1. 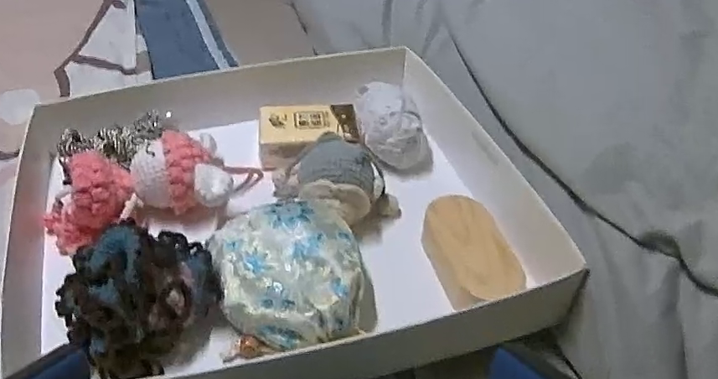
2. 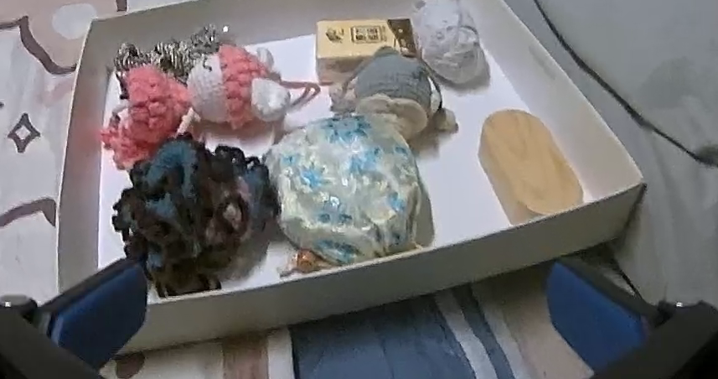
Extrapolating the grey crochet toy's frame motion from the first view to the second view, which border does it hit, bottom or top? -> Top.
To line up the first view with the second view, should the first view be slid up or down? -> Up.
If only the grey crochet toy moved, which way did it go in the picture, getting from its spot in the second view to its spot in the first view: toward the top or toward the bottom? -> Toward the bottom.
